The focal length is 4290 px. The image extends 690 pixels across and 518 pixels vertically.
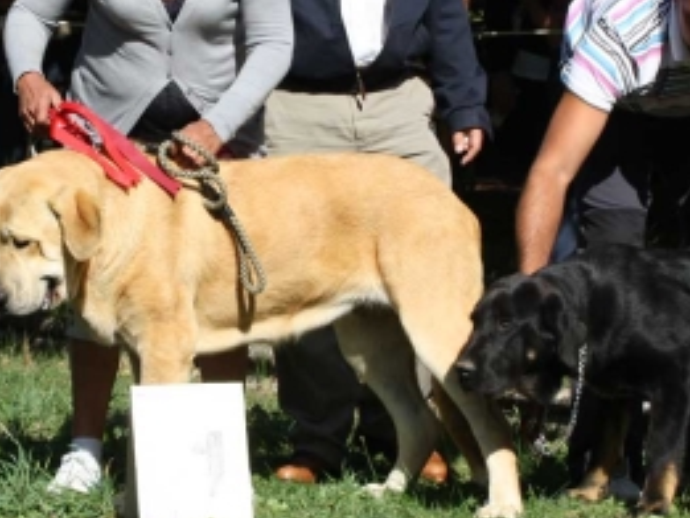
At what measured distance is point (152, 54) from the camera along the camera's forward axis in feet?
43.3

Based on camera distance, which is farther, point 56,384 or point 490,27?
point 490,27

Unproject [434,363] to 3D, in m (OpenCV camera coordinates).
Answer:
(0.26, 0.31, 12.67)

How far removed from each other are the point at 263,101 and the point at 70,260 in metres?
1.17

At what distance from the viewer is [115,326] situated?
12.6 metres

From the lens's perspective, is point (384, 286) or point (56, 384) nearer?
point (384, 286)

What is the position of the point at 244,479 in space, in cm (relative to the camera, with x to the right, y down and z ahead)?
(-28, 61, 1194)

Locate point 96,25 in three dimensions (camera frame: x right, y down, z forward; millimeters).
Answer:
(-781, -735, 13463)

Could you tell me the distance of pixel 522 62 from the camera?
22704 mm

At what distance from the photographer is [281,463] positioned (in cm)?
1489

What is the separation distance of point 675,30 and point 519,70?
32.2 feet

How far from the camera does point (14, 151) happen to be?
2344cm

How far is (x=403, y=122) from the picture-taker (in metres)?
14.4

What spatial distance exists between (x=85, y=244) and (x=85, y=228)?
0.16 feet

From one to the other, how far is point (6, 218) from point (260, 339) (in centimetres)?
125

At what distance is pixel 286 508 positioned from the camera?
12716mm

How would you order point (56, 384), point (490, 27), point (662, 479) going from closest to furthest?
1. point (662, 479)
2. point (56, 384)
3. point (490, 27)

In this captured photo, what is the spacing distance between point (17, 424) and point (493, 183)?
17.1 metres

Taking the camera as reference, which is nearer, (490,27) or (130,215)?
(130,215)

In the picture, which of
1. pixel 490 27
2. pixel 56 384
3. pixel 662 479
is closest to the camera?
pixel 662 479

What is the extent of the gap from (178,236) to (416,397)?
1556 mm

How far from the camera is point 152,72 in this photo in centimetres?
1320

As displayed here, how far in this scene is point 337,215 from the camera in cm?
1286
